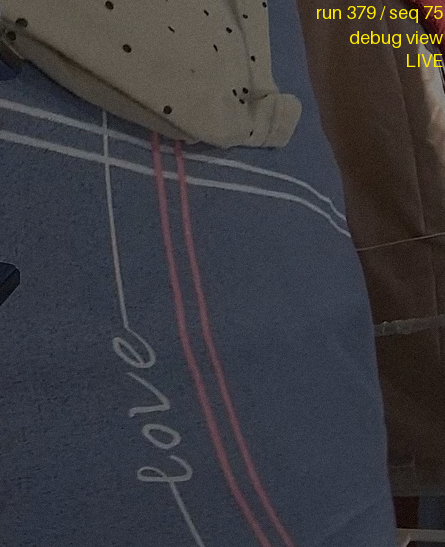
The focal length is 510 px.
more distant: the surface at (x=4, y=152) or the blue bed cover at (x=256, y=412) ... The blue bed cover at (x=256, y=412).
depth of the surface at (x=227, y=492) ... 198 millimetres.
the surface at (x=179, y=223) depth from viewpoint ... 233 millimetres.
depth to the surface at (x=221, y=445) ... 208 millimetres.
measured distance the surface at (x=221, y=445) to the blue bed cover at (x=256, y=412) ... 29 millimetres.
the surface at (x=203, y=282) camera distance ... 236 millimetres.
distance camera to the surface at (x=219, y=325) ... 236 millimetres.
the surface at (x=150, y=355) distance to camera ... 201 millimetres.
